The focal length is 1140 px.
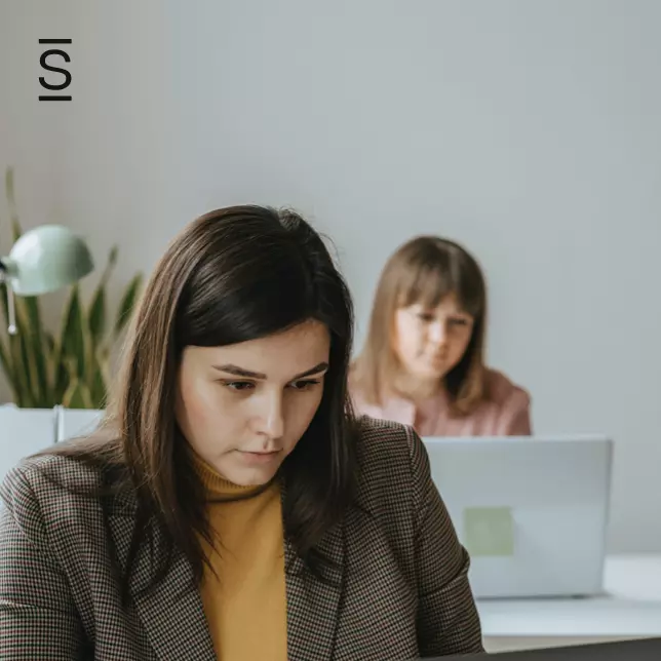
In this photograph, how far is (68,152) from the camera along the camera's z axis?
13.8 feet

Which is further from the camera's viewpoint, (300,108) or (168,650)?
(300,108)

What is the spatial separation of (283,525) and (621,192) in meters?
3.26

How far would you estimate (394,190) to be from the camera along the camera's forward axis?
4.29 meters

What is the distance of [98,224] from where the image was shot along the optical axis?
4.20 metres

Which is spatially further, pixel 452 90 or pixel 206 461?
pixel 452 90

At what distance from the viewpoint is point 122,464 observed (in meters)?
1.34

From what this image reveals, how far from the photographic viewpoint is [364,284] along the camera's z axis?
4301mm

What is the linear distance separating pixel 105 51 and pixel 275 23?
2.08ft

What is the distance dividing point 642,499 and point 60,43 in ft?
9.17

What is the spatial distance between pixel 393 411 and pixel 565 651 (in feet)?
7.79

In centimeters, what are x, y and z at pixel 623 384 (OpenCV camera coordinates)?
(113, 21, 441)

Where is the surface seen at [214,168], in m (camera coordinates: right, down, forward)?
(-0.43, -0.60, 4.25)

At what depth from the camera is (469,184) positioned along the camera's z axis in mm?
4297

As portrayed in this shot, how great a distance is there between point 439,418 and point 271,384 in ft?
6.34

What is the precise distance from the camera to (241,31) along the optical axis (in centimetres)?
421

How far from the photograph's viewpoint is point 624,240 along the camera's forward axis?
4.36 metres

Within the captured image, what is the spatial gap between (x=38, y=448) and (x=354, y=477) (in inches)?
30.5

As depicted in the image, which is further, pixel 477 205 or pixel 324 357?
pixel 477 205

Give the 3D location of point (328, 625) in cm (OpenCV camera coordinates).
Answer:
(0, 35, 134)

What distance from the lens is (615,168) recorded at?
4344 mm
